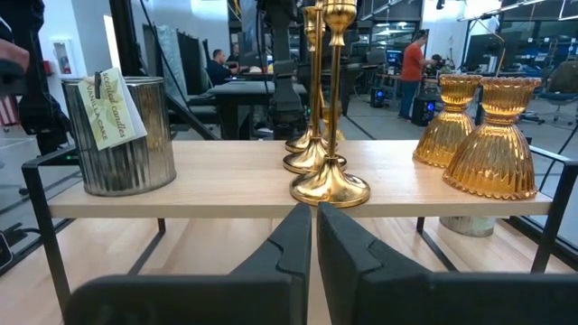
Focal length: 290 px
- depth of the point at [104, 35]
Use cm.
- It's about 466.8 cm away.
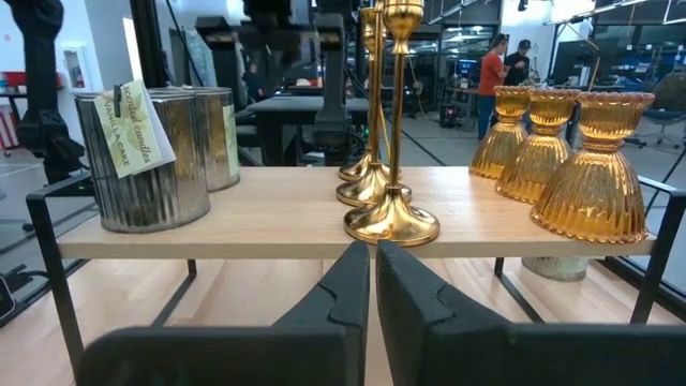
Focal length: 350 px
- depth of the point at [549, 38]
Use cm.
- It's about 399.1 cm away.
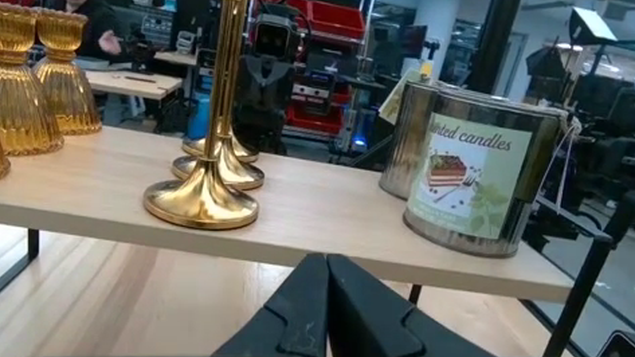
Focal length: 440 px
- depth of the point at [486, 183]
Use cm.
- It's about 25.9 cm away.
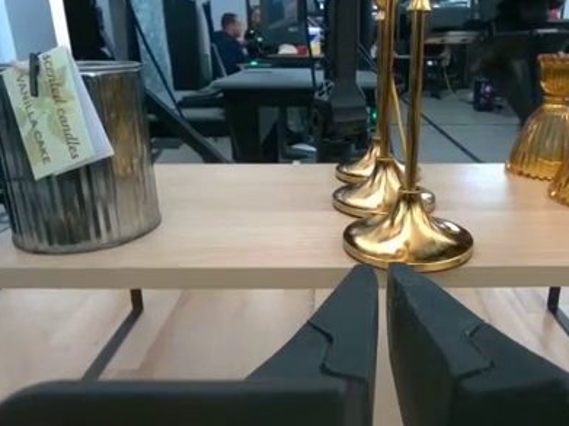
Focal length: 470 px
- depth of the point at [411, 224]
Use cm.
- It's about 22.7 cm away.
